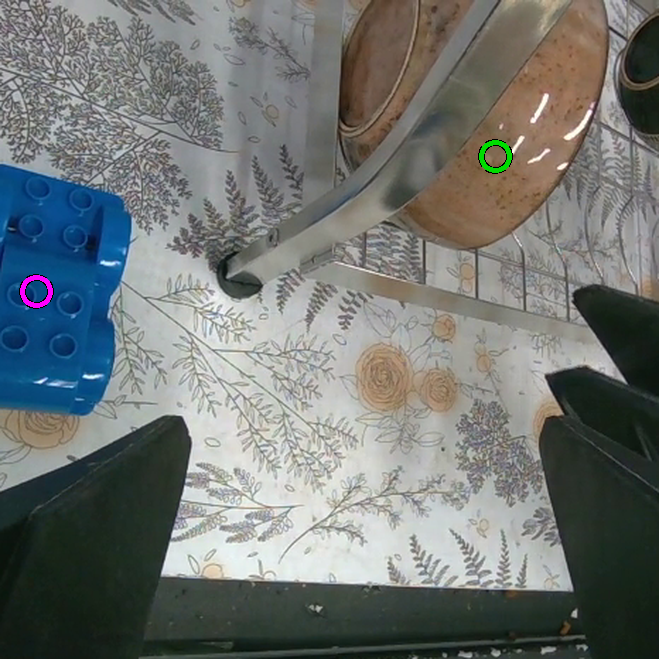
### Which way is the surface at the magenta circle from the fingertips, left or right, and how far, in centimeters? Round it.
For the surface at the magenta circle: 12 cm to the left.

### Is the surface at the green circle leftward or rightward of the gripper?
That's right.

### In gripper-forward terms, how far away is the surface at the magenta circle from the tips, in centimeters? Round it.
The surface at the magenta circle: 8 cm.

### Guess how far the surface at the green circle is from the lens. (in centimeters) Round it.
I'd estimate 22 cm.

